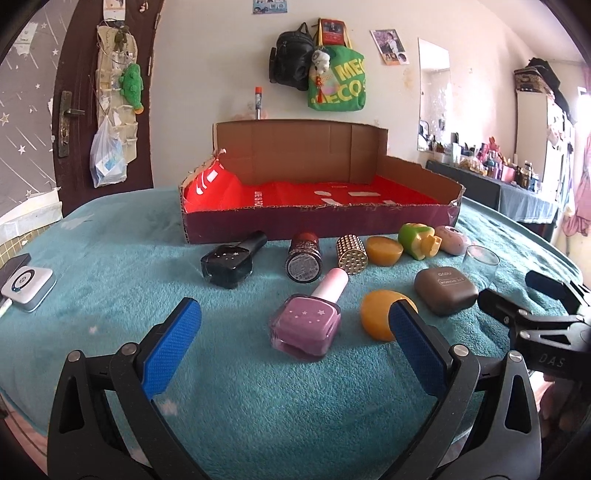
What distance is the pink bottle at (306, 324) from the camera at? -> About 4.5 inches
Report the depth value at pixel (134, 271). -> About 6.8 inches
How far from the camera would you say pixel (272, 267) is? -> About 7.7 inches
